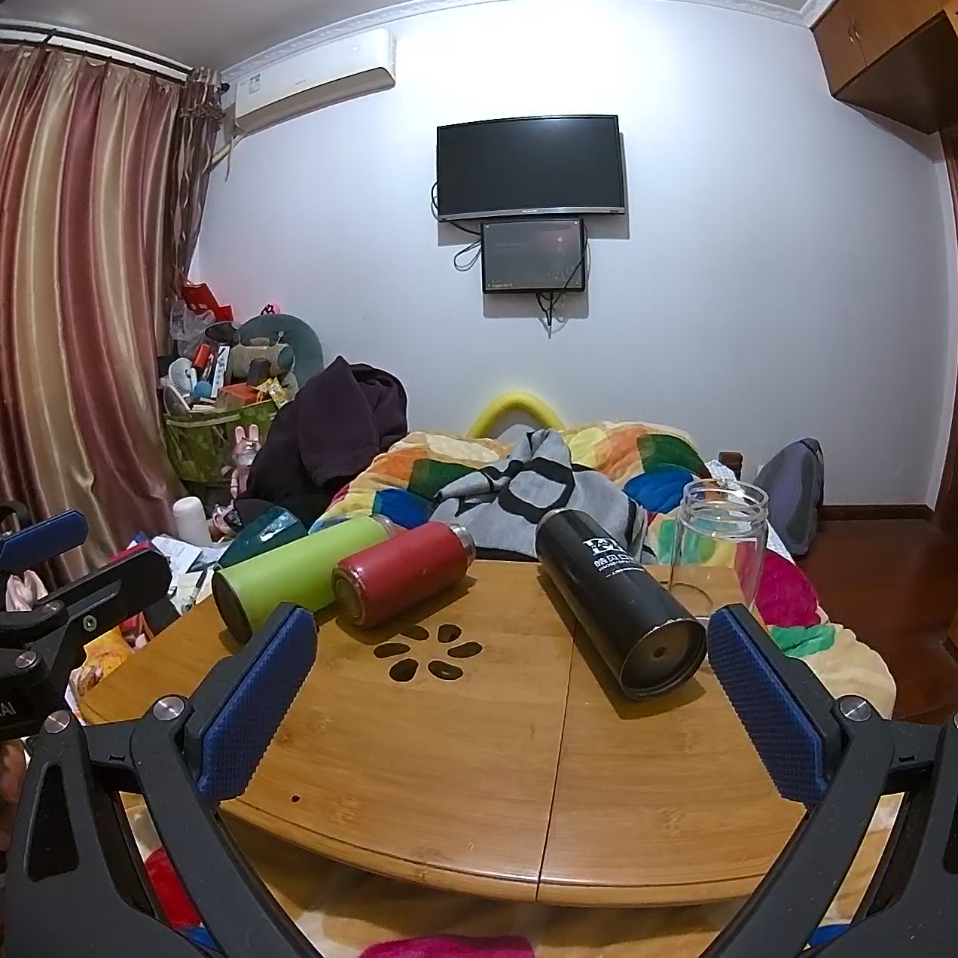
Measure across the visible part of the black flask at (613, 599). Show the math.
Physical size ≈ 5.9 cm
Edges: (579, 622), (652, 576)
Size in the image = √((652 − 579)² + (622 − 576)²) = 86 px
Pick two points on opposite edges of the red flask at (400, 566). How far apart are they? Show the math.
Physical size ≈ 5.9 cm
Edges: (387, 539), (419, 603)
Size in the image = √((419 − 387)² + (603 − 539)²) = 72 px
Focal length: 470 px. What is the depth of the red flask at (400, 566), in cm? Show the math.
Distance from the camera = focal length × physical size / size in the image = 470 × 5.9 / 72 = 38.5 cm
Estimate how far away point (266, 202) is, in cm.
176.1
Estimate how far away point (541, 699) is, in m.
0.277
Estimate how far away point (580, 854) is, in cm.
16.5
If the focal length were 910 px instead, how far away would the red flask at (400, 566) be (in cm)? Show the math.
Distance from the camera = focal length × physical size / size in the image = 910 × 5.9 / 72 = 74.6 cm
